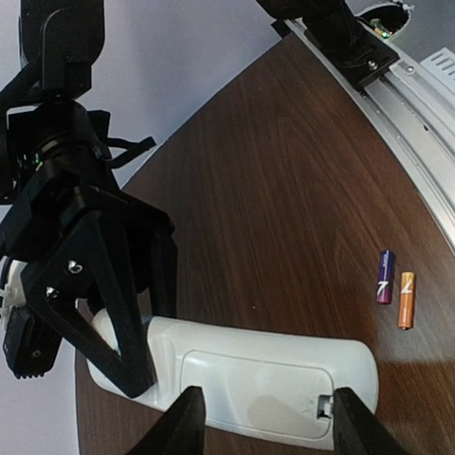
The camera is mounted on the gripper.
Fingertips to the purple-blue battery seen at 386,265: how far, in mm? About 182 millimeters from the purple-blue battery seen at 386,265.
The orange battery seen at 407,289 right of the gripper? yes
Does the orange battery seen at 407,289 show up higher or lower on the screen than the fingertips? In the picture, the orange battery seen at 407,289 appears higher than the fingertips.
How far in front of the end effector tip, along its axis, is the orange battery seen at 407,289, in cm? Around 12.8 centimeters forward.
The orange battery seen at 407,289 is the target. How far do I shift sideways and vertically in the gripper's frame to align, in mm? The sideways and vertical offset from the gripper's axis to the orange battery seen at 407,289 is 107 millimeters right and 43 millimeters down.
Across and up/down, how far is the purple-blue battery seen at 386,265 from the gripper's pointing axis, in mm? The in-plane displacement from the gripper axis to the purple-blue battery seen at 386,265 amounts to 95 millimeters right and 35 millimeters down.
